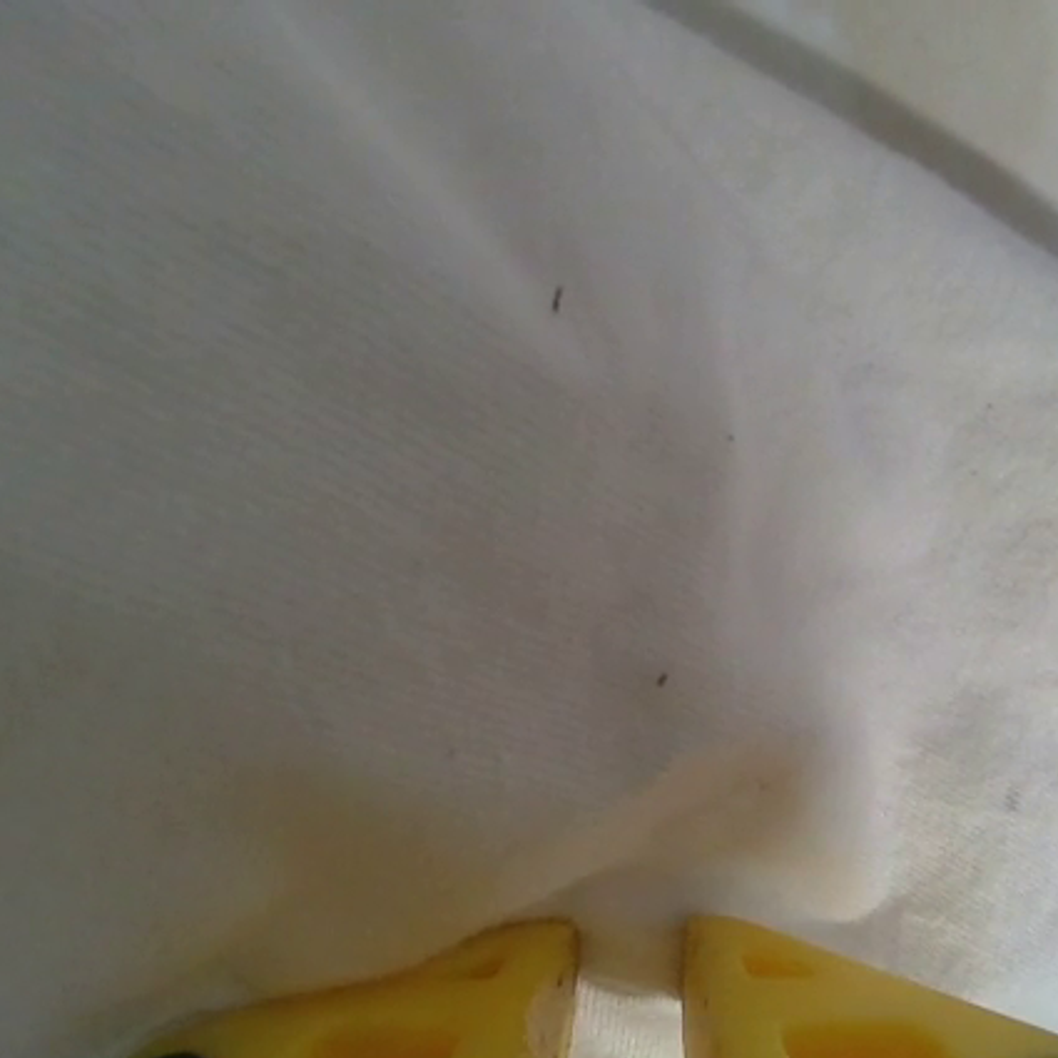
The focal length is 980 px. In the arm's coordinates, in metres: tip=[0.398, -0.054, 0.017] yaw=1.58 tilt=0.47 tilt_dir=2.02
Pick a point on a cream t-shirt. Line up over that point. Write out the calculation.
Cream t-shirt: pixel (578, 499)
Spot straight below the gripper: (619, 963)
Error right in the image ≈ -0.005 m
Error up in the image ≈ 0.045 m
Image right, in the arm's axes = (cos(yaw), sin(yaw)) = (cos(1.58), sin(1.58)) = (-0.009, 1.000)
Image up, in the arm's axes = (-sin(yaw), cos(yaw)) = (-1.000, -0.009)
Move = error right * image right + error up * image up = -0.005 * (-0.009, 1.000) + 0.045 * (-1.000, -0.009) = (-0.045, -0.005) m
Goal = tip + move = (0.398, -0.054) + (-0.045, -0.005) = (0.353, -0.059) m
Length of the move = sqrt((-0.045)^2 + (-0.005)^2) = 0.045 m
Lined up before moving (within 0.02 m)? 0.045 >= 0.02, so no
